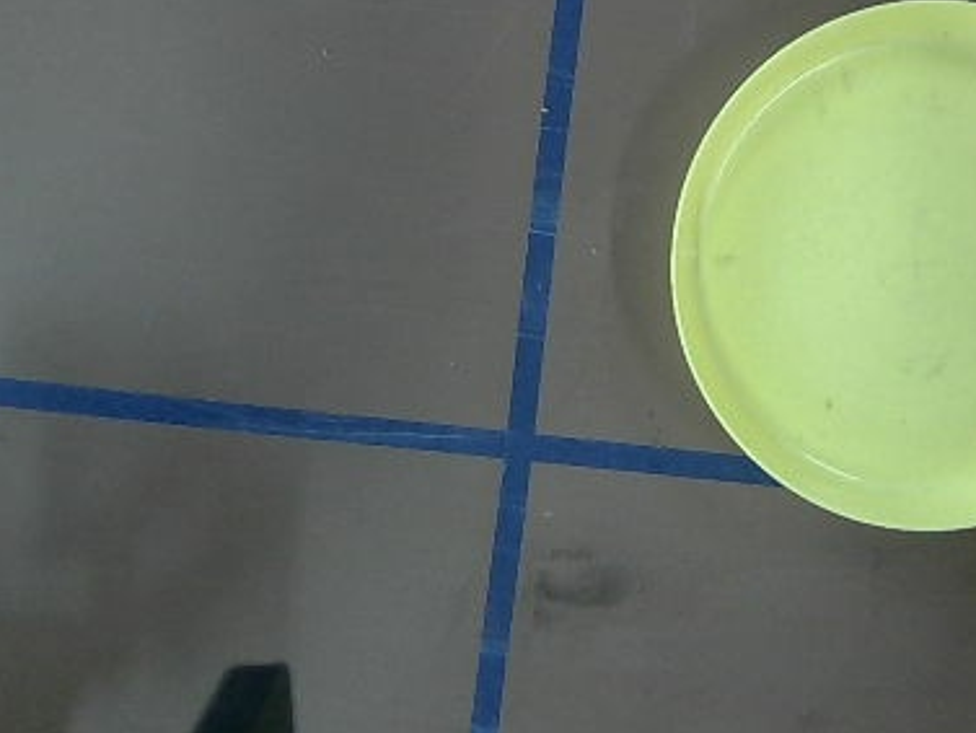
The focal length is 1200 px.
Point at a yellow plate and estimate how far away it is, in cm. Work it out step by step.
Pixel: (930, 265)
Opposite edges: (930, 1), (930, 527)
Size in the image = 527 - 1 = 526 px
True size: about 18.4 cm
Depth = focal length * true size / size in the image = 1200 * 18.4 / 526 = 42.0 cm
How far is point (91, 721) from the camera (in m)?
0.420
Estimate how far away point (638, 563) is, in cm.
42.9
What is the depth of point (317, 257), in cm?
41.9
